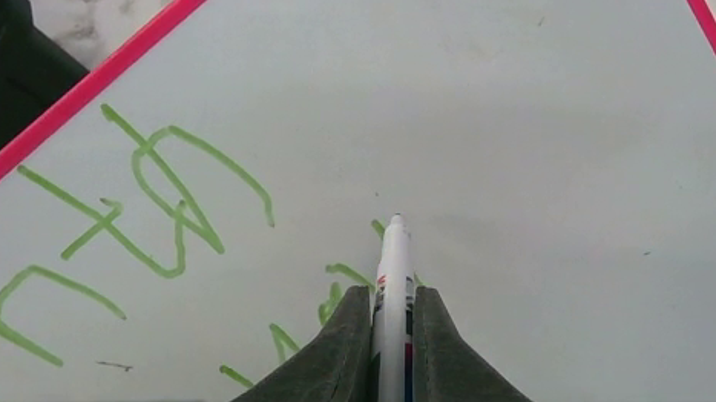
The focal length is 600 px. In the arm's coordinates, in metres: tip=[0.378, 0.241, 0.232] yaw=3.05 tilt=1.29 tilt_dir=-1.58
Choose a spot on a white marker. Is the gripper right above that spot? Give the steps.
White marker: at (396, 289)
Spot straight below the gripper: (398, 304)
Error right in the picture: about 0.002 m
Error up in the picture: about 0.002 m
Picture right, in the arm's axes = (cos(yaw), sin(yaw)) = (cos(3.05), sin(3.05)) = (-0.996, 0.091)
Picture up, in the arm's axes = (-sin(yaw), cos(yaw)) = (-0.091, -0.996)
Move = error right * picture right + error up * picture up = 0.002 * (-0.996, 0.091) + 0.002 * (-0.091, -0.996) = (-0.002, -0.002) m
Goal = tip + move = (0.378, 0.241) + (-0.002, -0.002) = (0.376, 0.239) m
Length of the move = sqrt((-0.002)^2 + (-0.002)^2) = 0.003 m
Lined up (within 0.02 m)? 0.003 < 0.02, so yes
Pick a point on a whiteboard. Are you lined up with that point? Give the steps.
Whiteboard: at (468, 43)
Spot straight below the gripper: (398, 304)
Error right in the picture: about 0.018 m
Error up in the picture: about 0.092 m
Picture right, in the arm's axes = (cos(yaw), sin(yaw)) = (cos(3.05), sin(3.05)) = (-0.996, 0.091)
Picture up, in the arm's axes = (-sin(yaw), cos(yaw)) = (-0.091, -0.996)
Move = error right * picture right + error up * picture up = 0.018 * (-0.996, 0.091) + 0.092 * (-0.091, -0.996) = (-0.026, -0.090) m
Goal = tip + move = (0.378, 0.241) + (-0.026, -0.090) = (0.352, 0.151) m
Length of the move = sqrt((-0.026)^2 + (-0.090)^2) = 0.094 m
Lined up (within 0.02 m)? 0.094 >= 0.02, so no
